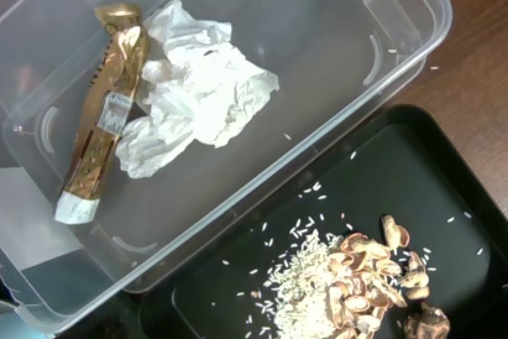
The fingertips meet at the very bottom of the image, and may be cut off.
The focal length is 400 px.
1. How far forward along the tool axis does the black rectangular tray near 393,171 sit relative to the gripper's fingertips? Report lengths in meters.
0.227 m.
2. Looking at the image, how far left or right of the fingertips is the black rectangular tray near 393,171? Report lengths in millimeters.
62 mm right.
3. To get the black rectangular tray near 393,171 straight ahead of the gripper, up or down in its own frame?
Down.
